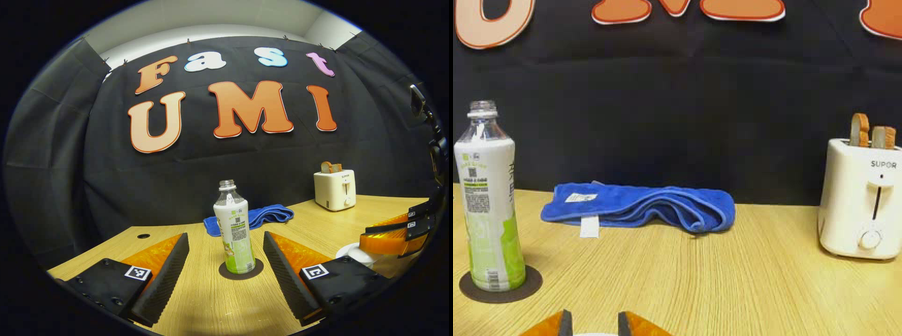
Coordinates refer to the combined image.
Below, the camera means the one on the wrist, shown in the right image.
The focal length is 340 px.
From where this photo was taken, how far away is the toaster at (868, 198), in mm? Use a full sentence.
The toaster at (868, 198) sits 365 mm from the camera.

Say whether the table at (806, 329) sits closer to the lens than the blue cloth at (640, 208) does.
Yes

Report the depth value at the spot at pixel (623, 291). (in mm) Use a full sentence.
In camera coordinates, the spot at pixel (623, 291) has a depth of 326 mm.

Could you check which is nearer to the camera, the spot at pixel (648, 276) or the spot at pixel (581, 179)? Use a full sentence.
Of the spot at pixel (648, 276) and the spot at pixel (581, 179), nearest the camera position is the spot at pixel (648, 276).

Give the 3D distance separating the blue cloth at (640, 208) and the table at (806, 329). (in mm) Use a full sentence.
From the blue cloth at (640, 208) to the table at (806, 329) it is 343 mm.

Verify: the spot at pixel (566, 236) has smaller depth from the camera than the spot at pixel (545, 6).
Yes

